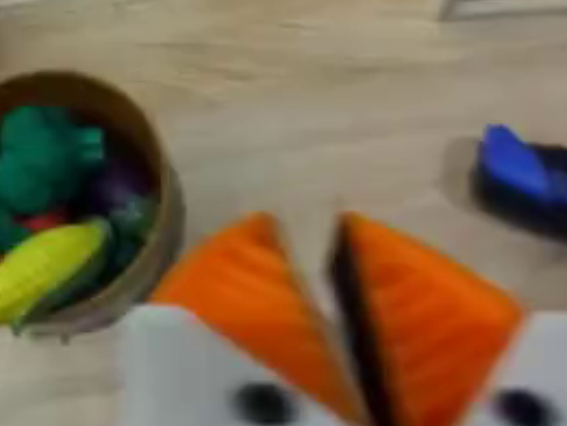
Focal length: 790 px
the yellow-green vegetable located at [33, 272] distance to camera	36.1 cm
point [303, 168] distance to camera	50.1 cm
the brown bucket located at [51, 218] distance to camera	41.7 cm
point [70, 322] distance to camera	39.4 cm
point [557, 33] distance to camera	53.1 cm
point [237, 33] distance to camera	52.6 cm
